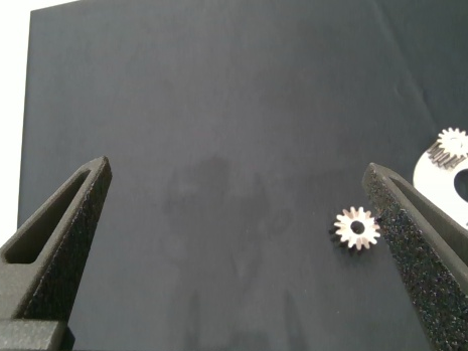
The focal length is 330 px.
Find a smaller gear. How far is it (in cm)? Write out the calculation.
Position in the image: (356, 224)
Opposite edges: (344, 209), (368, 247)
Size in pixels = √((368 − 344)² + (247 − 209)²) = 45 px
Real size ≈ 5.0 cm
Depth = focal length × real size / size in pixels = 330 × 5.0 / 45 = 36.7 cm
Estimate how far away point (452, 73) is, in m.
0.477
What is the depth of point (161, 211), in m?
0.434
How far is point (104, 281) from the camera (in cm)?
40.6
